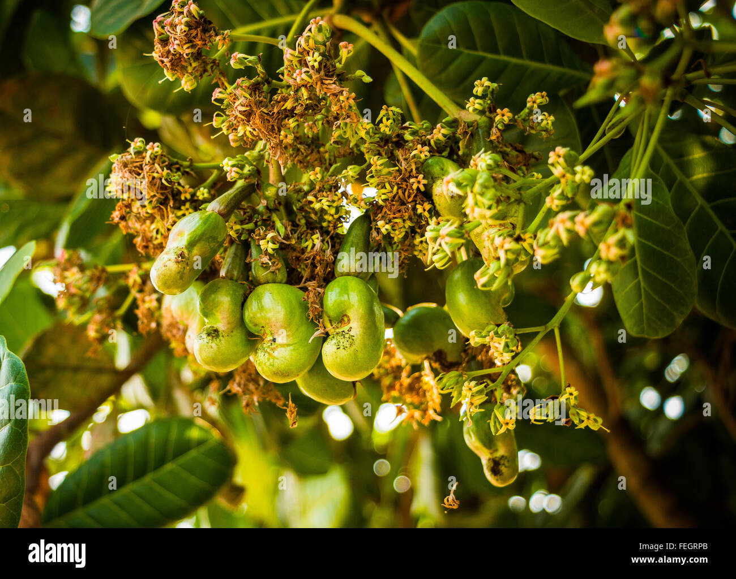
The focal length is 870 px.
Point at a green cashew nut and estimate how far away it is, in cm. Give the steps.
Pixel: (196, 242)
Edge pixels: (157, 289), (244, 181)
Apparent size = √((244 - 157)² + (289 - 181)²) = 139 px
True size ≈ 4.1 cm
Distance from the camera = focal length × true size / apparent size = 870 × 4.1 / 139 = 25.7 cm
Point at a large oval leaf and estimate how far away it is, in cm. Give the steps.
Pixel: (142, 478)
Edge pixels: (43, 517), (227, 449)
Apparent size = √((227 - 43)² + (517 - 449)²) = 196 px
True size ≈ 9.0 cm
Distance from the camera = focal length × true size / apparent size = 870 × 9.0 / 196 = 39.9 cm
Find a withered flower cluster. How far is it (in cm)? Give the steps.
Pixel: (150, 194)
Edge pixels: (140, 138), (161, 251)
Apparent size = √((161 - 140)² + (251 - 138)²) = 115 px
True size ≈ 3.7 cm
Distance from the camera = focal length × true size / apparent size = 870 × 3.7 / 115 = 28.0 cm
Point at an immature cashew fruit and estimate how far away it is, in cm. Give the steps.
Pixel: (352, 328)
Edge pixels: (350, 275), (353, 380)
Apparent size = √((353 - 350)² + (380 - 275)²) = 105 px
True size ≈ 3.0 cm
Distance from the camera = focal length × true size / apparent size = 870 × 3.0 / 105 = 24.9 cm
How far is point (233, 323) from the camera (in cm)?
26.0
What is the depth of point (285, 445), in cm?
53.8
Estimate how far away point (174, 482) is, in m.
0.394
